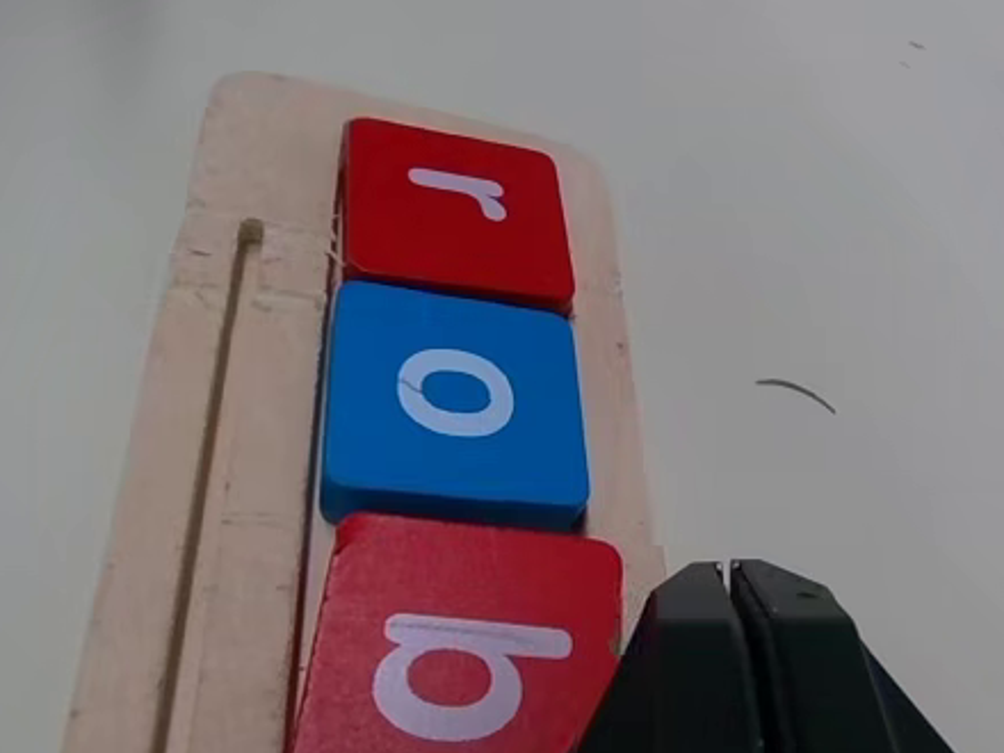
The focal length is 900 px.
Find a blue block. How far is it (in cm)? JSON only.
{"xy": [455, 418], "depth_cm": 10.3}
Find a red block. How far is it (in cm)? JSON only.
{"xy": [459, 674], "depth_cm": 9.0}
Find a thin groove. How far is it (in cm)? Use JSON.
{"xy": [247, 240], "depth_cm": 11.5}
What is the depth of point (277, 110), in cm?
12.9
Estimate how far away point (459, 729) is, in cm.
8.7
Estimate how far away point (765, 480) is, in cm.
12.9
